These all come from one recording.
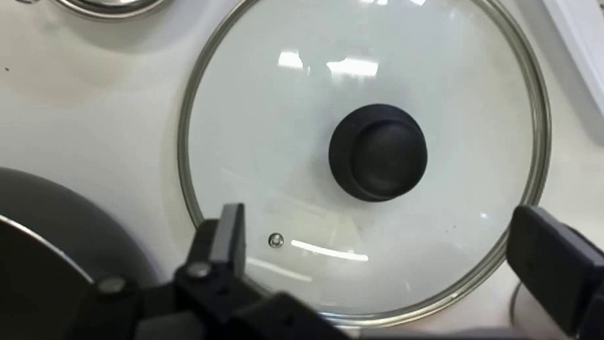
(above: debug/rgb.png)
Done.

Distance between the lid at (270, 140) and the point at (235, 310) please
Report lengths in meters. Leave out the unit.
0.23
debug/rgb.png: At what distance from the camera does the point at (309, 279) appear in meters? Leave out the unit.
0.35
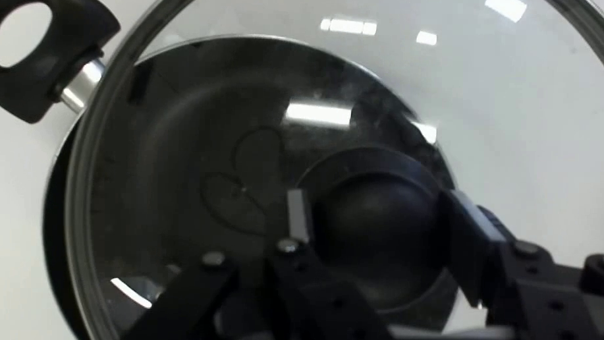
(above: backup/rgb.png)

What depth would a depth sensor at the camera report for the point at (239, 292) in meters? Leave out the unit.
0.11
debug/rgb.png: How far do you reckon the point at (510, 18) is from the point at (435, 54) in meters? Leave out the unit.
0.06
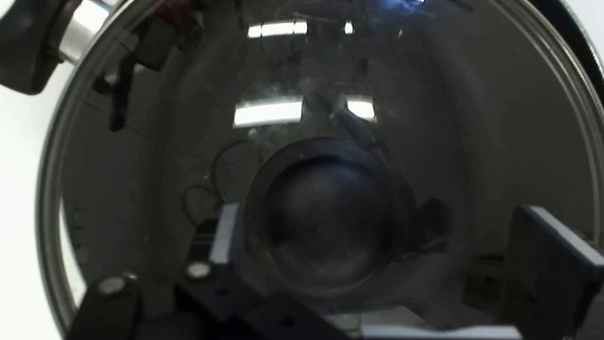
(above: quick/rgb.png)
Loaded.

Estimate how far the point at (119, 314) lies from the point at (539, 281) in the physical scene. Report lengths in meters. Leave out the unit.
0.12
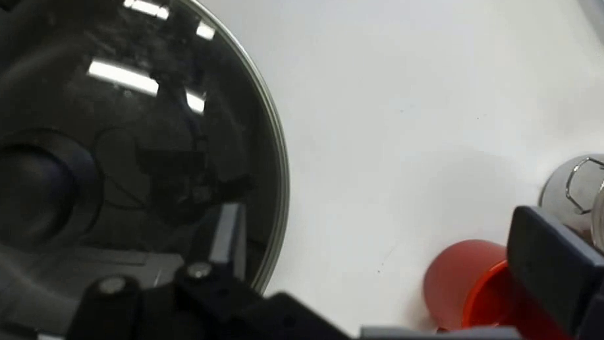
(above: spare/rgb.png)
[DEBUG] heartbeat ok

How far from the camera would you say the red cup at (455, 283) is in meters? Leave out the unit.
0.35
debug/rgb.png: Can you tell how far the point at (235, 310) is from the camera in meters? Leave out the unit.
0.10
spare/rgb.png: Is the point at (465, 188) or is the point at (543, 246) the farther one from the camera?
point at (465, 188)
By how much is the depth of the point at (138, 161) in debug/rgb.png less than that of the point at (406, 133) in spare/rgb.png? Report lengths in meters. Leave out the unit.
0.07
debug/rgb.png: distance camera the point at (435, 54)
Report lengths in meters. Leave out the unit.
0.33
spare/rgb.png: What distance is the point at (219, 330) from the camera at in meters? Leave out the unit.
0.10
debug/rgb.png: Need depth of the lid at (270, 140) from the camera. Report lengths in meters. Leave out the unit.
0.33
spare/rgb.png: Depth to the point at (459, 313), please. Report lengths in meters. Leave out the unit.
0.33
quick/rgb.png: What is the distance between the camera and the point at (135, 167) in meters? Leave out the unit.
0.21
